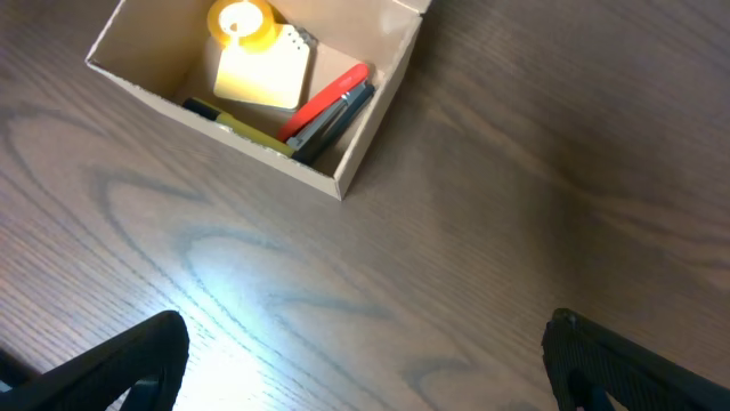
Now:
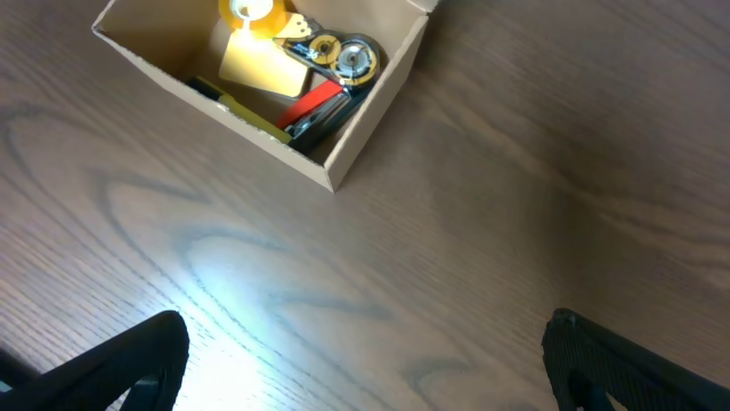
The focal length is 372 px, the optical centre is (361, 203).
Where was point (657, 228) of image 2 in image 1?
[657, 228]
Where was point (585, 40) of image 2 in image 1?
[585, 40]
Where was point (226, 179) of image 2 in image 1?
[226, 179]
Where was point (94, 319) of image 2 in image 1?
[93, 318]
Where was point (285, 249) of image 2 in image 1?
[285, 249]
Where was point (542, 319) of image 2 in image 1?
[542, 319]
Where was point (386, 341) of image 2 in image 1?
[386, 341]
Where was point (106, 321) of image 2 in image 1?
[106, 321]
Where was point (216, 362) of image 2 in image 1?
[216, 362]
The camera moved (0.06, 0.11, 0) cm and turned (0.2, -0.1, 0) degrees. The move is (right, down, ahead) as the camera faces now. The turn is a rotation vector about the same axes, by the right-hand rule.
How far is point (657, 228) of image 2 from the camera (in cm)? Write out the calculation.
Same point in image 1: (657, 228)
Lens distortion: small
Without the rotation = (657, 228) rotated by (-0.2, 0.1, 0) degrees = (658, 229)
Parallax in x = 658 - 657 = 1 px, too small to triangulate
Depth ≈ 34.5 cm
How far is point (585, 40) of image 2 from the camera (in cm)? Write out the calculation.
Same point in image 1: (585, 40)
Lens distortion: small
Without the rotation = (585, 40) rotated by (-0.2, 0.1, 0) degrees = (586, 41)
Parallax in x = 586 - 585 = 1 px, too small to triangulate
Depth ≈ 36.6 cm
